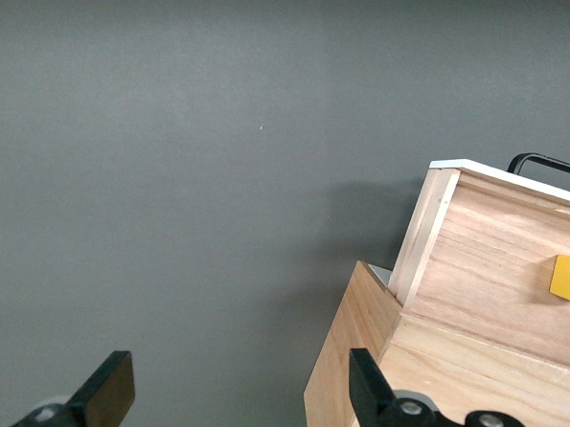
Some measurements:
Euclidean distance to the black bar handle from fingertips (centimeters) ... 42.5
